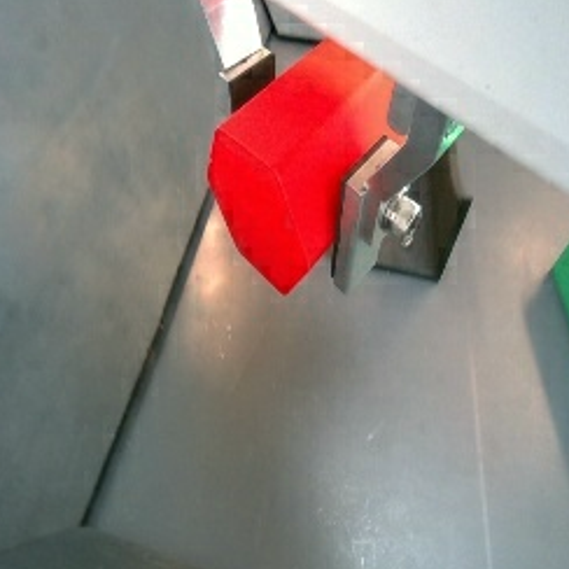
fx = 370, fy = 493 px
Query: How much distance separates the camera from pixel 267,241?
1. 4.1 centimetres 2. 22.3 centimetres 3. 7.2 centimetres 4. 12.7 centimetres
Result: 4.
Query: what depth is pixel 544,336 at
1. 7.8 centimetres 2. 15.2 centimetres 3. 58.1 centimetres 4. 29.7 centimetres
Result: 4.
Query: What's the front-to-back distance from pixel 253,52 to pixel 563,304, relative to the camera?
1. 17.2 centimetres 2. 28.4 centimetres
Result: 1.
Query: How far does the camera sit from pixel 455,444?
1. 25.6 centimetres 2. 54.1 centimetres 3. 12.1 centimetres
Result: 1.
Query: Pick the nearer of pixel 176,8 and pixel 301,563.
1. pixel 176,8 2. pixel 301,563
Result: 2.
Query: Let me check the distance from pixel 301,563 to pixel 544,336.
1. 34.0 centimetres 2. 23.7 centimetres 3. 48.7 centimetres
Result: 2.
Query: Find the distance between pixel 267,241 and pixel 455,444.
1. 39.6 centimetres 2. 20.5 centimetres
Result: 2.
